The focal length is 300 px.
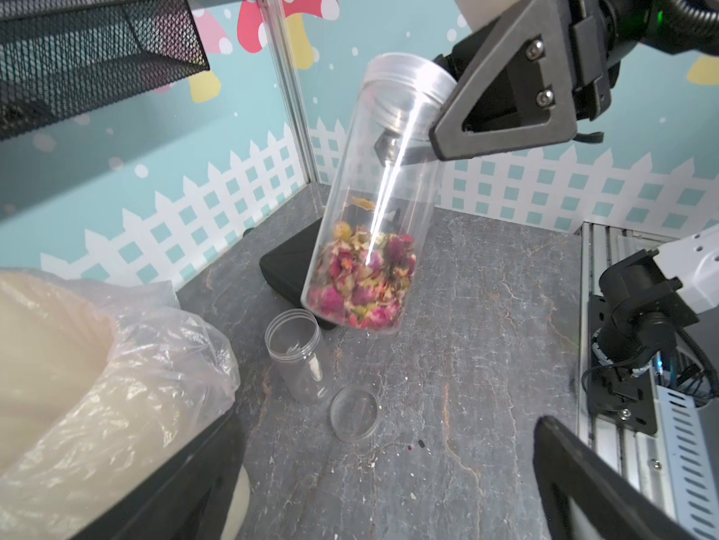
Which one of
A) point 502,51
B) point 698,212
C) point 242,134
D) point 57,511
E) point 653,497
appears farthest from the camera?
point 242,134

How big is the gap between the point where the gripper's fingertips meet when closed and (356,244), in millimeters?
75

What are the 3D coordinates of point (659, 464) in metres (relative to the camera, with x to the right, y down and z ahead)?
(0.337, 0.204, 0.313)

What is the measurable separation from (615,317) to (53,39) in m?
0.780

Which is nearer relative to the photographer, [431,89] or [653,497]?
[431,89]

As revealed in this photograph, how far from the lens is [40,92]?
1.072 ft

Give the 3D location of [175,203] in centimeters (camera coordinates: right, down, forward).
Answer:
(-36.6, -12.7, 63.9)

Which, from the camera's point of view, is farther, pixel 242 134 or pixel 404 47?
pixel 242 134

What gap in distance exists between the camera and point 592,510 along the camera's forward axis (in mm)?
65

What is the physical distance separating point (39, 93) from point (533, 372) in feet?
2.130

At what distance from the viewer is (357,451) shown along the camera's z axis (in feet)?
1.242

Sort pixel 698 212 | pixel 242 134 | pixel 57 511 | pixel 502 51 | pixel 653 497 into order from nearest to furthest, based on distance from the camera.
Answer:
pixel 502 51 < pixel 57 511 < pixel 653 497 < pixel 698 212 < pixel 242 134

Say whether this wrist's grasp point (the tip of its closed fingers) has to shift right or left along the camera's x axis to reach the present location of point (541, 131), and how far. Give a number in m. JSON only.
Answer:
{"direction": "right", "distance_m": 0.081}

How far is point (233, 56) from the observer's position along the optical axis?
2.175ft

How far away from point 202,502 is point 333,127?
0.822 metres

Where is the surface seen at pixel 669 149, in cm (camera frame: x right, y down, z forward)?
(53.9, -19.6, 47.1)

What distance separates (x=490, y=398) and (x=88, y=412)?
1.312 feet

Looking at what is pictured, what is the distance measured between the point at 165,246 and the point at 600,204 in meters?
0.890

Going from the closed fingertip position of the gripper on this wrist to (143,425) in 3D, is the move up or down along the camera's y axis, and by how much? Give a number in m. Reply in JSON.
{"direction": "down", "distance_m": 0.033}

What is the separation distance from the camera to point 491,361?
1.417ft

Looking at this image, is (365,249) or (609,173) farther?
(609,173)

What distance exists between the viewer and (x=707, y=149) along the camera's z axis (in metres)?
0.444

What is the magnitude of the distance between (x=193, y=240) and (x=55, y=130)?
0.263m

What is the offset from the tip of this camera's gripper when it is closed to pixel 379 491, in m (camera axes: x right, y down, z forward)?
(0.016, 0.186, 0.250)

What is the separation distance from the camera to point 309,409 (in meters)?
0.425

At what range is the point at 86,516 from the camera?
0.158m

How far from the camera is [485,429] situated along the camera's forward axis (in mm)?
371
